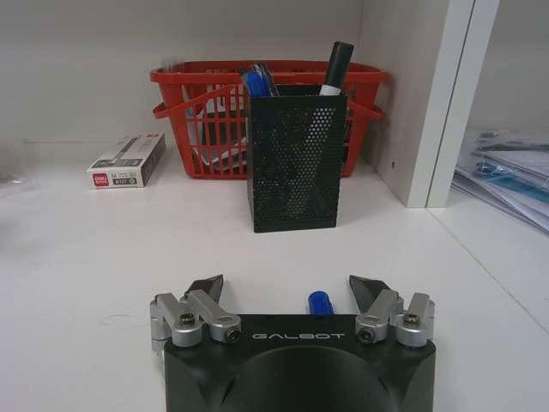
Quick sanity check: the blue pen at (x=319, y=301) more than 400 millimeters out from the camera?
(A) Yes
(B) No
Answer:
B
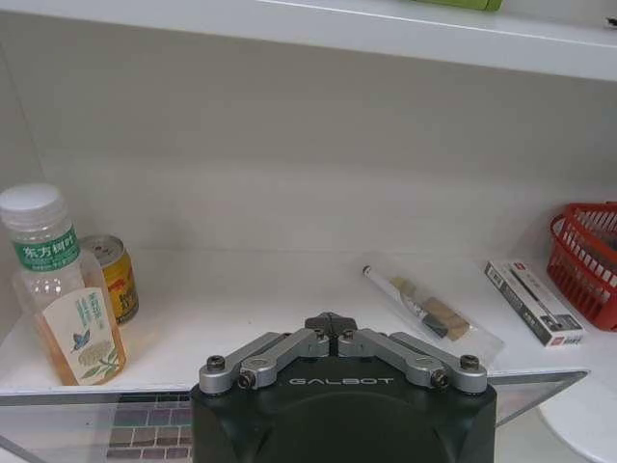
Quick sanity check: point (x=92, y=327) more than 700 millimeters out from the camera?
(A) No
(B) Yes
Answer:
A
